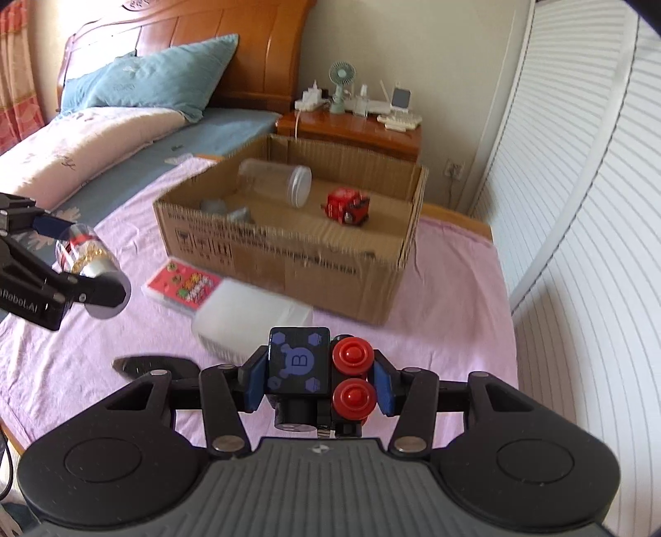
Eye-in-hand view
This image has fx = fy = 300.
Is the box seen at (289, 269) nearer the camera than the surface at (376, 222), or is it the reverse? The box seen at (289, 269)
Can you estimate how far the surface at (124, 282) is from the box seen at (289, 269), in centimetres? ~13.7 cm
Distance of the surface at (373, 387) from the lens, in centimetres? ~11.3 cm
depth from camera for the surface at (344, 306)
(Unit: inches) ~10.6 in
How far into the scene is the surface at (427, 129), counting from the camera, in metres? ~1.128 m
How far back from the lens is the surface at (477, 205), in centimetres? ~118.6 cm
